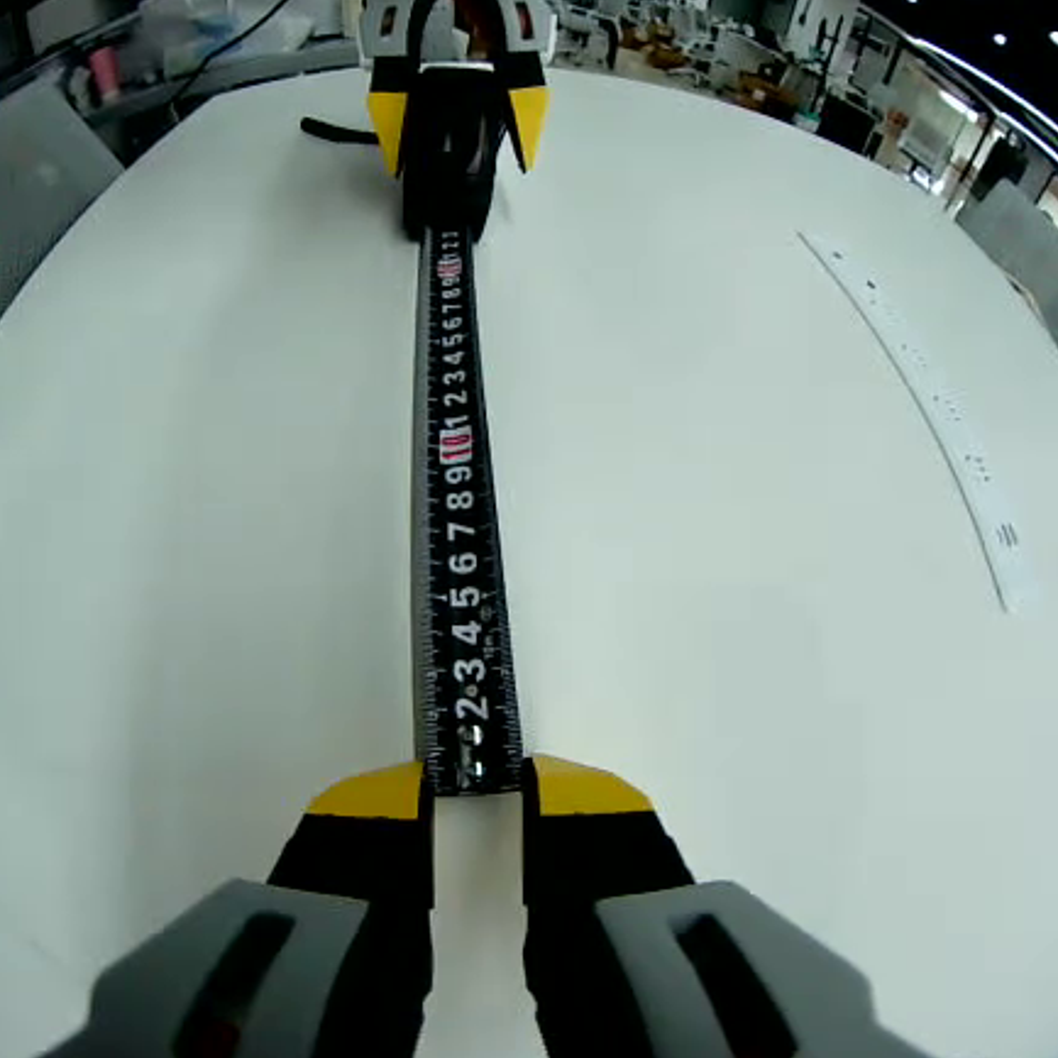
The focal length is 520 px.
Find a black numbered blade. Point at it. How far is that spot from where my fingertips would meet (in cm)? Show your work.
Where the fingertips would meet: at (501, 756), depth ≈ 12.5 cm
Black numbered blade: at (467, 712), depth ≈ 11.8 cm
Forward = object depth − fingertip depth = 11.8 − 12.5 = -0.7 cm
Right of the fingertips ≈ -0.8 cm
Down from the fingertips ≈ -1.6 cm
Straight-line distance = √(forward² + right² + down²) = √((-0.7)² + (-0.8)² + (-1.6)²) = 1.9 cm
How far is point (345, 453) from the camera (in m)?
0.171
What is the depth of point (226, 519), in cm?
15.6
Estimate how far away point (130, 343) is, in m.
0.195
